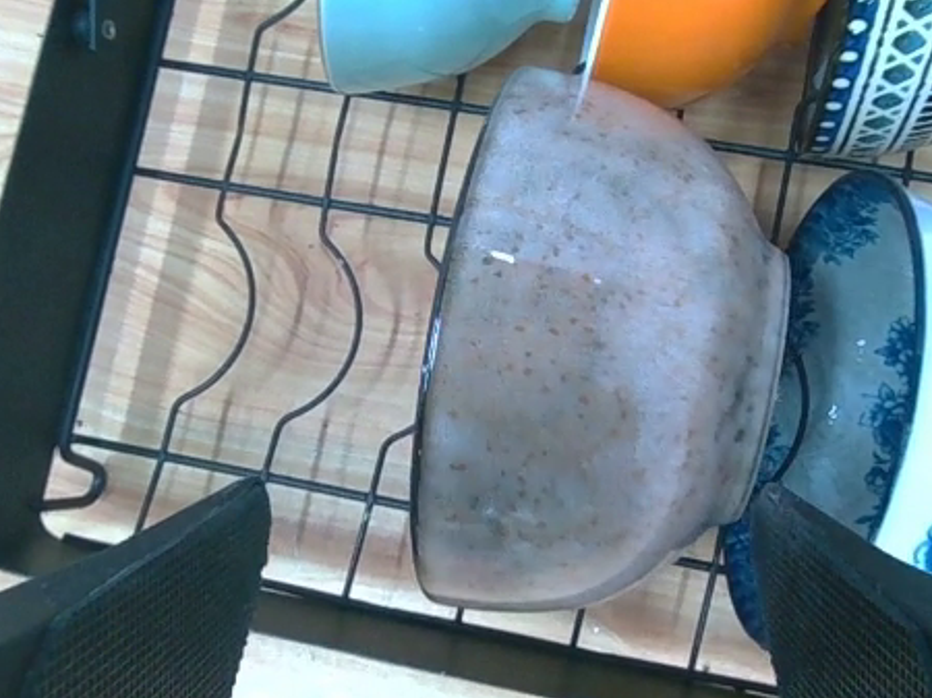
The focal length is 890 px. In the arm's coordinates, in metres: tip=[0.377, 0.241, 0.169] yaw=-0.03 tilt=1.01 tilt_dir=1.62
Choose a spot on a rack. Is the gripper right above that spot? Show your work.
Rack: pixel (32, 307)
Spot straight below the gripper: (520, 501)
Offset right in the picture ≈ -0.156 m
Offset up in the picture ≈ 0.056 m
Picture right, in the arm's axes = (cos(yaw), sin(yaw)) = (cos(-0.03), sin(-0.03)) = (1.000, -0.030)
Picture up, in the arm's axes = (-sin(yaw), cos(yaw)) = (0.030, 1.000)
Move = offset right × picture right + offset up × picture up = -0.156 × (1.000, -0.030) + 0.056 × (0.030, 1.000) = (-0.154, 0.061) m
New position = tip + move = (0.377, 0.241) + (-0.154, 0.061) = (0.223, 0.302) m
Distance to move = √((-0.154)² + 0.061²) = 0.166 m
Lined up (within 0.02 m)? 0.166 ≥ 0.02, so no
